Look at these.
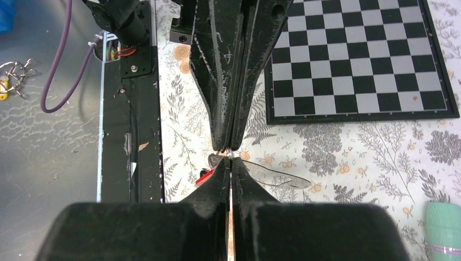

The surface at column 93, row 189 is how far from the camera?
0.446 m
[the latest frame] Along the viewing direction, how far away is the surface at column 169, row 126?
0.465 m
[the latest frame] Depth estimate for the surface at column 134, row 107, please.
0.486 m
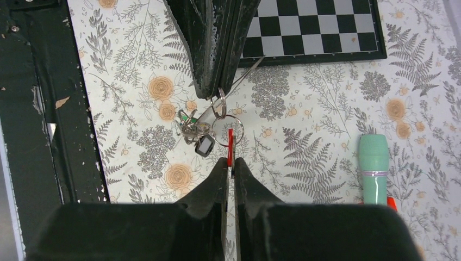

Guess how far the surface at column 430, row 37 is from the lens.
0.466 m
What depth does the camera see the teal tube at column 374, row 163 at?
0.379 m
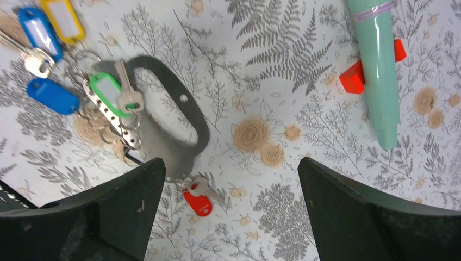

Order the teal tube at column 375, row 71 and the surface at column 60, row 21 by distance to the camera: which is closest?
The surface at column 60, row 21
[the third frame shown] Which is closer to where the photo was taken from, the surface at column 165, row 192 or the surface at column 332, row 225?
The surface at column 332, row 225
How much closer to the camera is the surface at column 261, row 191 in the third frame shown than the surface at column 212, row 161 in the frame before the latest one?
0.070 m
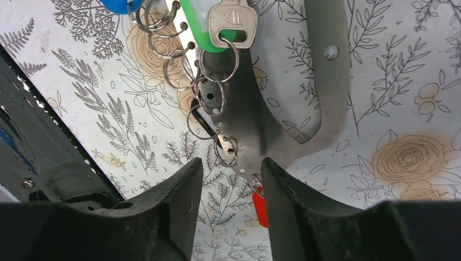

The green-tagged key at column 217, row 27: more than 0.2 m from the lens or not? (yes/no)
No
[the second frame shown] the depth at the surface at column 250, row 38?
0.394 m
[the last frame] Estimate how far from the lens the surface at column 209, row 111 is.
0.147 m
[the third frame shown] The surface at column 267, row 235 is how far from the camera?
0.336 m
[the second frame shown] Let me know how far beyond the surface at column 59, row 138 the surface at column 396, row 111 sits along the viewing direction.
0.081 m
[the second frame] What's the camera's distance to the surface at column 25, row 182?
0.343 m
